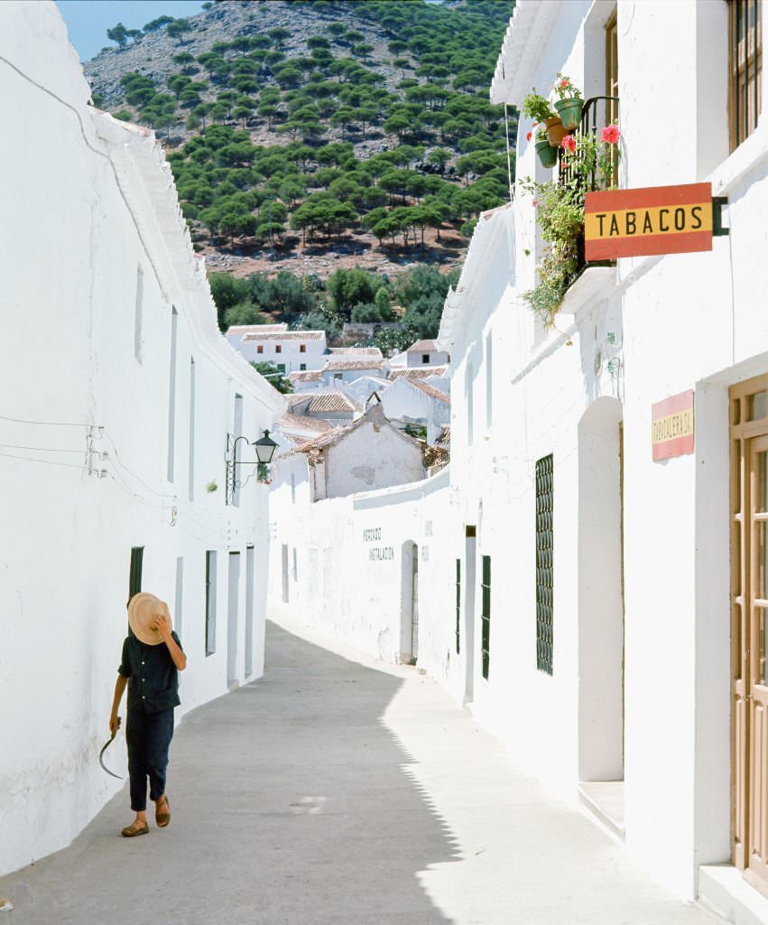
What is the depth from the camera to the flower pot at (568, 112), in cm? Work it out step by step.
Edge pixels: (569, 98), (569, 131)
Actual size parallel to the image plane ≈ 23.0 cm
Size in pixels = 131 - 98 = 33 px
Focal length ≈ 1190 px
Distance = focal length · actual size / size in pixels = 1190 · 23.0 / 33 = 829.4 cm
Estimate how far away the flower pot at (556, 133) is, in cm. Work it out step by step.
Edge pixels: (553, 117), (560, 147)
Actual size parallel to the image plane ≈ 21.9 cm
Size in pixels = √((560 - 553)² + (147 - 117)²) = 31 px
Distance = focal length · actual size / size in pixels = 1190 · 21.9 / 31 = 840.7 cm
